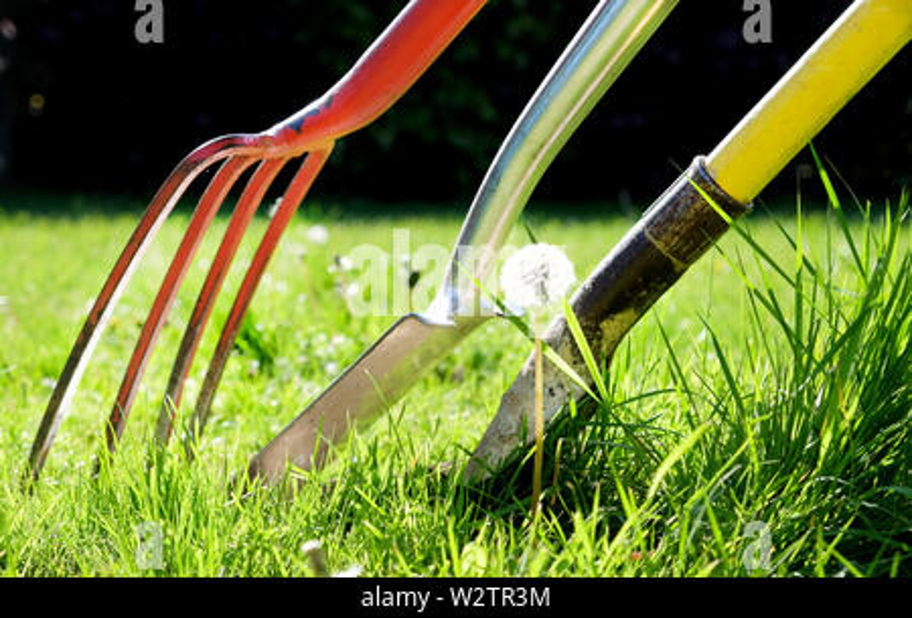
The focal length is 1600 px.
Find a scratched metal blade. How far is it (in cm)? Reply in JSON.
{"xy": [361, 392], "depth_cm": 80.7}
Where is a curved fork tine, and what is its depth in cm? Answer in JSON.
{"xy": [118, 286], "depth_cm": 79.1}
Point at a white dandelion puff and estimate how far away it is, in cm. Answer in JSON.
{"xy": [536, 276], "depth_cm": 73.7}
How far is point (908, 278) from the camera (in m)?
0.75
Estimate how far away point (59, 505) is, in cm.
78.6
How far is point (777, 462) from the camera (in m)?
0.73
